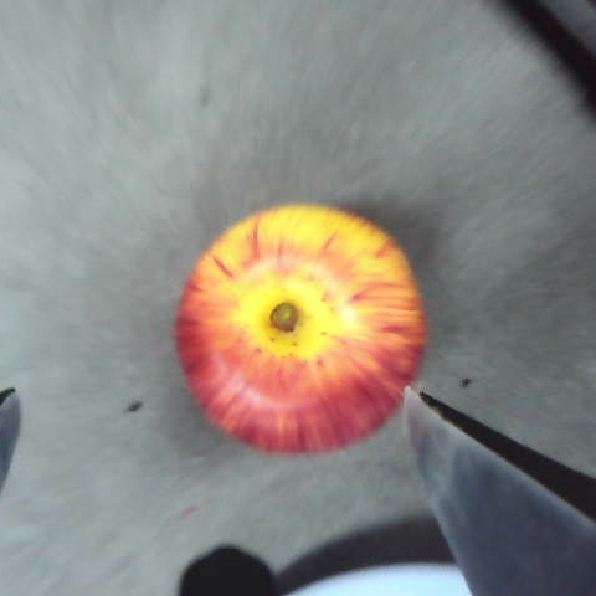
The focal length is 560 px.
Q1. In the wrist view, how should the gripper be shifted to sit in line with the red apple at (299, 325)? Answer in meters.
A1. right by 0.021 m, up by 0.014 m

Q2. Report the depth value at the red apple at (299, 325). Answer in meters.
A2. 0.143 m

